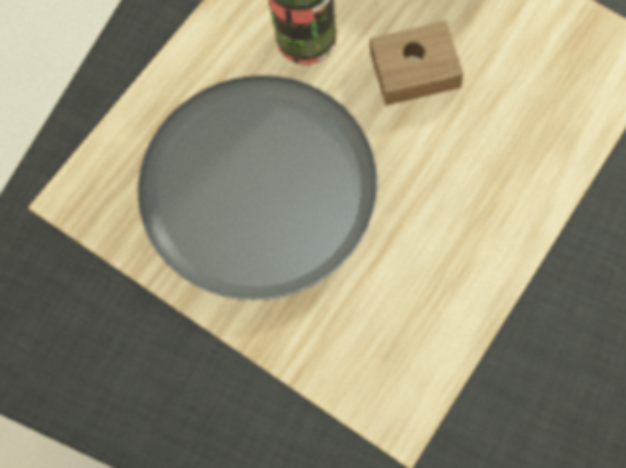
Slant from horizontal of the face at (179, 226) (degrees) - 0 deg
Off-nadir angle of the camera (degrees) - 17 deg
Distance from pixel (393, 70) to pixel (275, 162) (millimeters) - 124 millimetres
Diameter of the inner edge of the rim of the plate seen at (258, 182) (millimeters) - 189 millimetres
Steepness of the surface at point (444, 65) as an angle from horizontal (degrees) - 0 deg
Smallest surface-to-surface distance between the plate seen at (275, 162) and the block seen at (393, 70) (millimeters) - 31 millimetres
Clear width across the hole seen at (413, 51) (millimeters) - 19 millimetres
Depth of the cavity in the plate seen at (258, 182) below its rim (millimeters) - 14 millimetres
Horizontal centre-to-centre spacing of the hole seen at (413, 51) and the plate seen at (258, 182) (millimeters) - 169 millimetres
